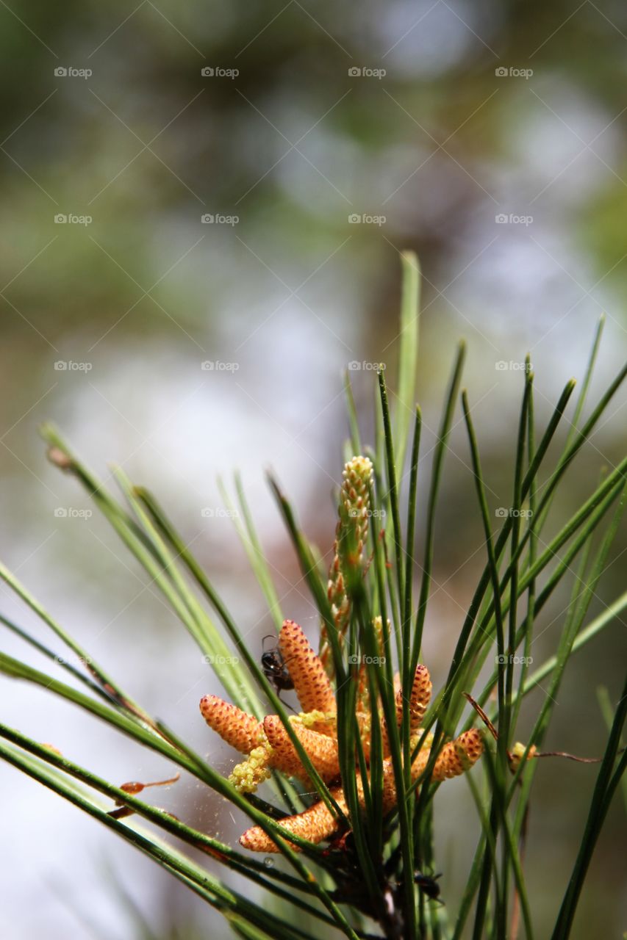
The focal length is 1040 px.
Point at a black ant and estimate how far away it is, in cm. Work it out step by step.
Pixel: (276, 667)
Endpoints: (264, 637), (289, 706)
Size in pixels = √((289 − 264)² + (706 − 637)²) = 73 px
Real size ≈ 1.3 cm
Depth = focal length × real size / size in pixels = 1040 × 1.3 / 73 = 18.5 cm
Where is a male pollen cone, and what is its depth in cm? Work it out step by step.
Pixel: (298, 826)
Endpoints: (244, 847), (345, 808)
Size in pixels = √((345 − 244)² + (847 − 808)²) = 108 px
Real size ≈ 1.6 cm
Depth = focal length × real size / size in pixels = 1040 × 1.6 / 108 = 15.4 cm
